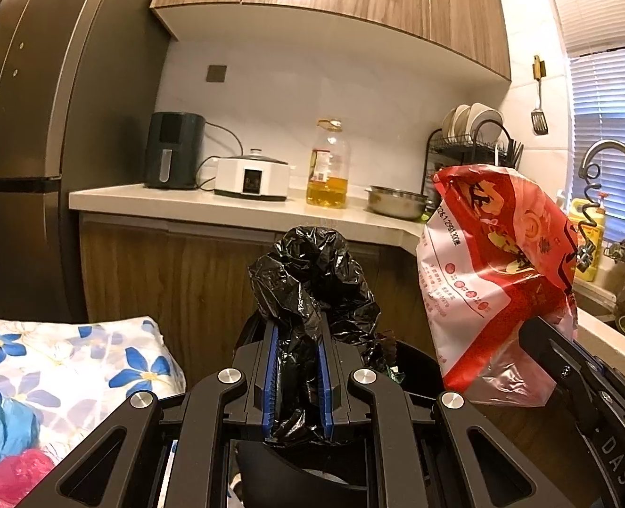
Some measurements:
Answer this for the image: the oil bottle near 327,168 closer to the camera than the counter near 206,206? No.
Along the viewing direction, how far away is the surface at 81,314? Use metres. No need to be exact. Around 0.71 metres.
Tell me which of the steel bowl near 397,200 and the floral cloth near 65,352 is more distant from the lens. The steel bowl.
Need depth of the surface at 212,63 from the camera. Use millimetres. Around 1055 millimetres.
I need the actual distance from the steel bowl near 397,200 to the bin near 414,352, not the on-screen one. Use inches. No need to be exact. Around 34 inches.
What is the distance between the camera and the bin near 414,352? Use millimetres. Around 314 millimetres.
